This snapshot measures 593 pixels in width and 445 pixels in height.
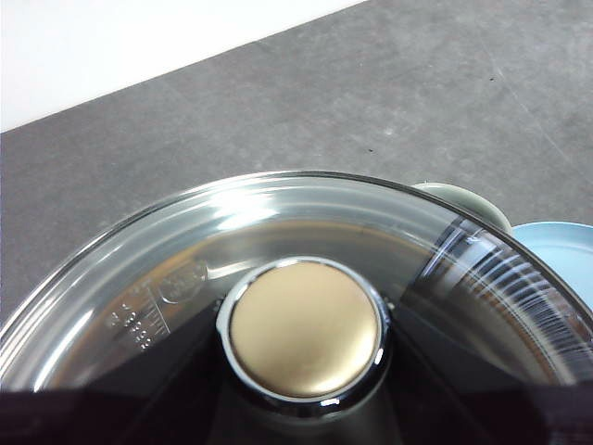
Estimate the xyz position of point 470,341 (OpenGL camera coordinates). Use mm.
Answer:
(63, -45, -160)

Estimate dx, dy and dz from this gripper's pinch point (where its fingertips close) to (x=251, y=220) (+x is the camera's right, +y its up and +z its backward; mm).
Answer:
(-23, 28, -54)

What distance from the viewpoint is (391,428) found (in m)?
0.107

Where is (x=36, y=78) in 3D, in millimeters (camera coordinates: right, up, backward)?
(-311, 169, -491)

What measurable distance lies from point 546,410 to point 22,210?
470 mm

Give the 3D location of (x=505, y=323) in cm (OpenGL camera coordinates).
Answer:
(7.6, -3.8, -15.9)

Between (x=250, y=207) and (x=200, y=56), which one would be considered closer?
(x=250, y=207)

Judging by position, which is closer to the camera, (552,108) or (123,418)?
(123,418)

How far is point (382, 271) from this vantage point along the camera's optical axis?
174 mm

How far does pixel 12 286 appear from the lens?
35.4 centimetres

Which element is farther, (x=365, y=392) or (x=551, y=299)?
(x=551, y=299)

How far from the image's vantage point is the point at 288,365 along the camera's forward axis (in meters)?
0.093

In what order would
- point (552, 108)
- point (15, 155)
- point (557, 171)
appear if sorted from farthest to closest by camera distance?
point (552, 108), point (15, 155), point (557, 171)

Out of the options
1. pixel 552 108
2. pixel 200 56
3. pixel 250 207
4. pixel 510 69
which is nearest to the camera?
pixel 250 207

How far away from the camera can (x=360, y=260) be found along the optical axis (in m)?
0.177

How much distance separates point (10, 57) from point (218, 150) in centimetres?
24.9

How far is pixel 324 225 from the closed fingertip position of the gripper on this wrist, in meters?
0.058

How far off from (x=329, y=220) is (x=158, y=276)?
0.076m

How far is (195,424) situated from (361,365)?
1.79 inches

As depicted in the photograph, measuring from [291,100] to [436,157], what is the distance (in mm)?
196

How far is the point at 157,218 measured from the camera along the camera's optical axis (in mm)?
185

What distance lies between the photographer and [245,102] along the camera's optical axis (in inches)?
20.85

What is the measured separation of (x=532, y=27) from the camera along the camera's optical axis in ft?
2.146

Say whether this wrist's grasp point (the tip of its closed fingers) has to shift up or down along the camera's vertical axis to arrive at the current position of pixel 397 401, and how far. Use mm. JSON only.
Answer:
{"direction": "down", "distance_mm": 22}

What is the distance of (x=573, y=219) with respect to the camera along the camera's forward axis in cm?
39.2

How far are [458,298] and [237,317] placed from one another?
0.325ft

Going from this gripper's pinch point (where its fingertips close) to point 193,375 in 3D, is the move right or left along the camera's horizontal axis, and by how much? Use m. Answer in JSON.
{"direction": "left", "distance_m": 0.026}
